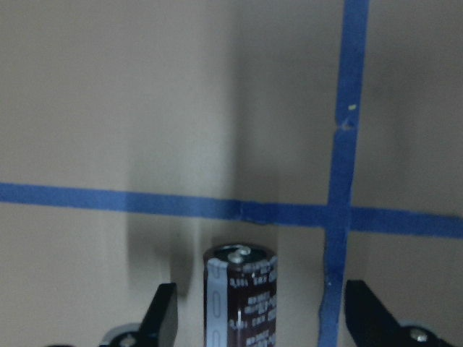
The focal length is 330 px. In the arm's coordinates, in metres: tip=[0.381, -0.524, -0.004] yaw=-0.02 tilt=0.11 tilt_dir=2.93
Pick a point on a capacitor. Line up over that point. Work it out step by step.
Capacitor: at (240, 270)
Spot straight below the gripper: (259, 294)
Offset right in the picture ≈ -0.006 m
Offset up in the picture ≈ 0.023 m
Picture right, in the arm's axes = (cos(yaw), sin(yaw)) = (cos(-0.02), sin(-0.02)) = (1.000, -0.020)
Picture up, in the arm's axes = (-sin(yaw), cos(yaw)) = (0.020, 1.000)
Move = offset right * picture right + offset up * picture up = -0.006 * (1.000, -0.020) + 0.023 * (0.020, 1.000) = (-0.006, 0.023) m
Target = tip + move = (0.381, -0.524) + (-0.006, 0.023) = (0.375, -0.501) m
Distance to move = sqrt((-0.006)^2 + 0.023^2) = 0.024 m
Lined up to begin with (within 0.02 m)? 0.024 >= 0.02, so no
